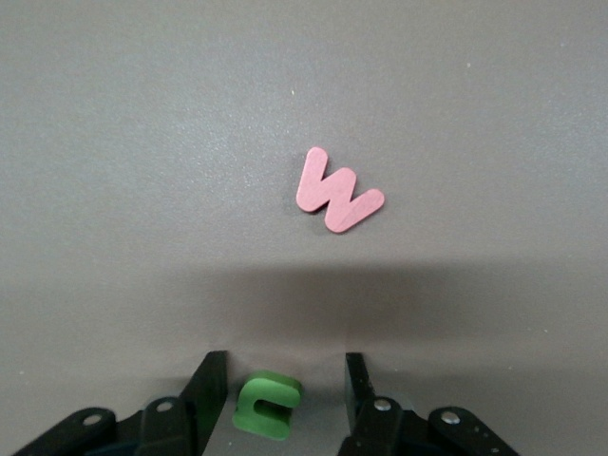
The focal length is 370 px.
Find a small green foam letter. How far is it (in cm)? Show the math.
Pixel: (269, 396)
Edges: (258, 435), (276, 374)
Apparent span = √((276 − 258)² + (435 − 374)²) = 64 px
True span ≈ 2.5 cm
Depth = focal length × true span / apparent span = 370 × 2.5 / 64 = 14.5 cm
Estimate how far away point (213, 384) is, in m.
0.141
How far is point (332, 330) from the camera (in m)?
0.154
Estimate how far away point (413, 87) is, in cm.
15.0
